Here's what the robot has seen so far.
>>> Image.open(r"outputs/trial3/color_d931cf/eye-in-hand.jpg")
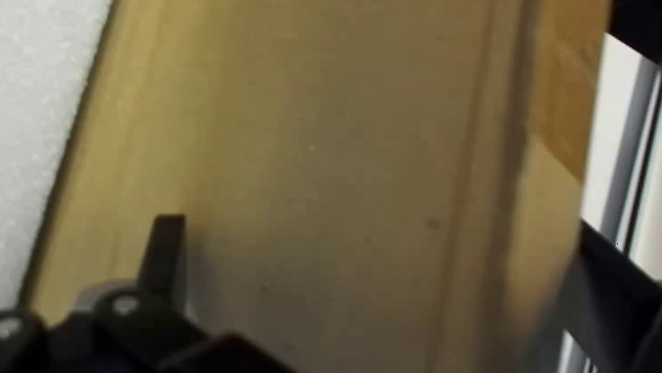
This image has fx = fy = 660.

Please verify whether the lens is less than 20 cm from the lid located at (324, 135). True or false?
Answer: true
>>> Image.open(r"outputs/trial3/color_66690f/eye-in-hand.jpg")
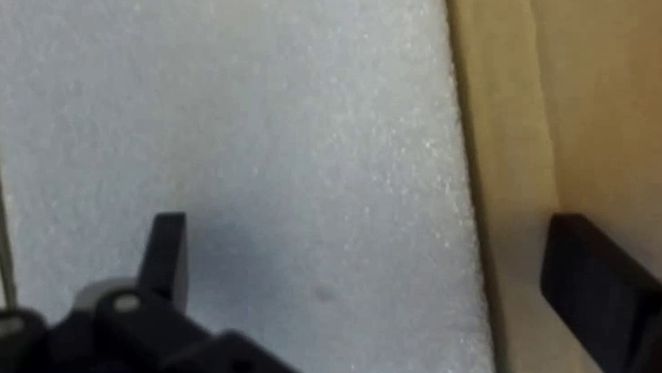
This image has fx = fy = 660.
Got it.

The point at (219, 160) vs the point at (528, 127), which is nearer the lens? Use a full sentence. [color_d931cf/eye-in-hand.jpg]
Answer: Of the point at (219, 160) and the point at (528, 127), the one in front from the camera's view is the point at (528, 127).
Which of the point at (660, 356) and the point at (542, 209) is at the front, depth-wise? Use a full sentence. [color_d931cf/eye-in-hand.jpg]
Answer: The nearer to the camera, of the point at (660, 356) and the point at (542, 209), is the point at (660, 356).
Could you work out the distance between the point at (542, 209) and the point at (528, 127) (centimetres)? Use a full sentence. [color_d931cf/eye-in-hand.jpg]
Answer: Going straight from the point at (542, 209) to the point at (528, 127) covers 1.6 cm.
